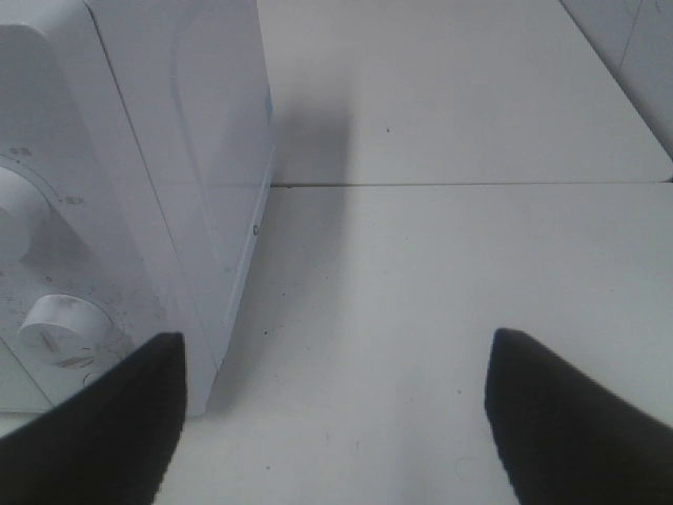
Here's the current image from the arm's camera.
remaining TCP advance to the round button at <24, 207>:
9.2 cm
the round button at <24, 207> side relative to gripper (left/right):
left
